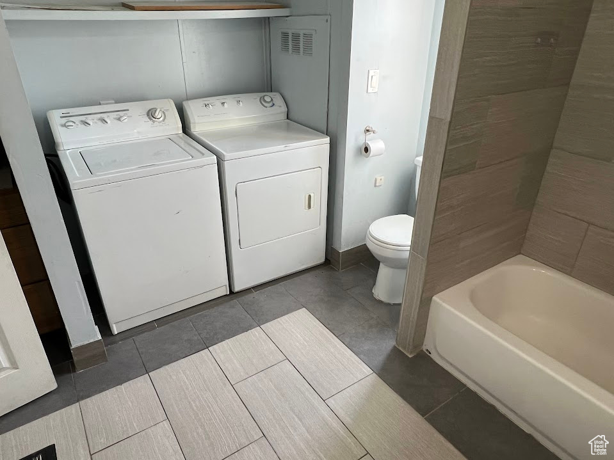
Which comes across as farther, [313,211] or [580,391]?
[313,211]

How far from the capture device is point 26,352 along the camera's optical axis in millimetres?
1690

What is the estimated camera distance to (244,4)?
92.0 inches

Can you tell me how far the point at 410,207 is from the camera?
2820 millimetres

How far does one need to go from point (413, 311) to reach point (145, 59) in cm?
196

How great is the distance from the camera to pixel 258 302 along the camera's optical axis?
94.4 inches

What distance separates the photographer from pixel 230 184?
7.02ft

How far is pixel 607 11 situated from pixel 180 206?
1.95 meters

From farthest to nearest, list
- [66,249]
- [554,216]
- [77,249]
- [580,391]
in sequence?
[77,249]
[554,216]
[66,249]
[580,391]

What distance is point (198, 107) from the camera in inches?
96.6

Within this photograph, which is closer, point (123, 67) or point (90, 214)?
point (90, 214)

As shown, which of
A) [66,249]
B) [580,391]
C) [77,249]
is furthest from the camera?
[77,249]

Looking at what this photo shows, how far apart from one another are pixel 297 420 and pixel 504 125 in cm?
143

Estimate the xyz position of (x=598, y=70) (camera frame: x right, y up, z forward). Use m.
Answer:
(1.17, 0.64, 1.70)

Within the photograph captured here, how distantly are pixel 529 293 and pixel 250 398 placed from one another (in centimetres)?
141

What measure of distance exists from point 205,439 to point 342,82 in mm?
1781

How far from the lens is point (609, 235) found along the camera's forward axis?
5.95 ft

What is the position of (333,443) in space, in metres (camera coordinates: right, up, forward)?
(0.10, -0.81, 1.61)

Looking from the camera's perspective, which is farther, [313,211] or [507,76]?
[313,211]

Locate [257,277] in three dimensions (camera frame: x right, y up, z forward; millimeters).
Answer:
(-291, -280, 2480)

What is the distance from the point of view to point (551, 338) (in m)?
1.99

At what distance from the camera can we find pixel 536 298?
81.2 inches

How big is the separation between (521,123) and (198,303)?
1.81 meters
